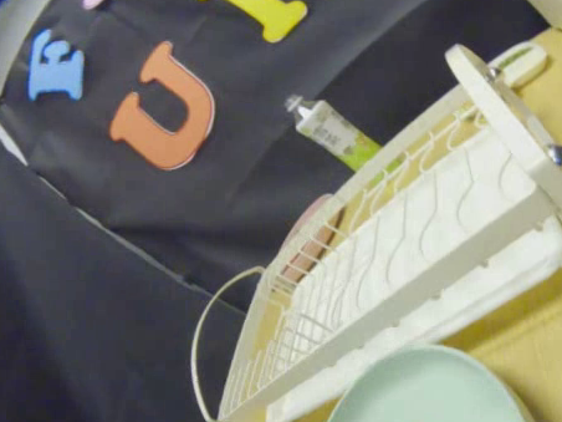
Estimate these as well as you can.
[INFO] camera range to the dish rack at (410, 258): 349 mm
[INFO] farthest of the spot at pixel (345, 59) and the spot at pixel (458, 217): the spot at pixel (345, 59)
[INFO] spatial distance the dish rack at (410, 258) to the spot at pixel (458, 217): 62 mm
[INFO] the spot at pixel (476, 19) observed depth: 640 mm
[INFO] the spot at pixel (480, 328) camera distance: 217 mm
[INFO] more distant: the spot at pixel (543, 319) or the spot at pixel (437, 39): the spot at pixel (437, 39)
